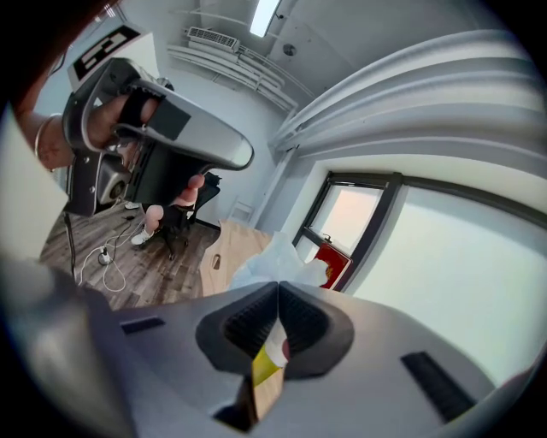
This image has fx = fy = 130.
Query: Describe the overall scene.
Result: A wide-angle camera on a gripper looks out over its dark jaws into a room with pale walls, a wood-look floor, and large pipes running near the ceiling. On the left, a hand holds a grey and black device, and on the right there is a dark-framed window. Some crumpled white material and a red object are visible beyond the jaws.
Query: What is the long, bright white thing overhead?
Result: It is a ceiling strip light.
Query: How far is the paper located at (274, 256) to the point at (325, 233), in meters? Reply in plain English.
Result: They're about 1.45 meters apart.
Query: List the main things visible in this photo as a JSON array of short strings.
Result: ["gripper jaws", "hand", "handheld device", "window", "ceiling light", "pipes", "office chair", "white cable", "wood-look floor", "crumpled white material", "red object"]
